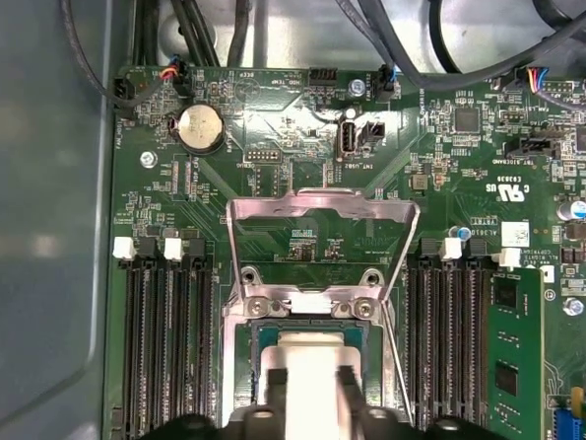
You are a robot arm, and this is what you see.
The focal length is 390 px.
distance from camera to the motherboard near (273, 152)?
7.0 in from the camera.

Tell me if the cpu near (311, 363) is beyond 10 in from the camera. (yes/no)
no

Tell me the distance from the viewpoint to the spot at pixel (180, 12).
Its depth is about 7.5 in.

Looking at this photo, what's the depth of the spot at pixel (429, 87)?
Close to 6.7 in.

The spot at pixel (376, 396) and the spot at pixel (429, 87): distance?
About 5.4 in apart.

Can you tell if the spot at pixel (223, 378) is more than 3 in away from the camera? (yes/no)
yes

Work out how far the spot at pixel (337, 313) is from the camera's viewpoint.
It's 6.7 in away.

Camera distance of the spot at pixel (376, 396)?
6.7 in or so.

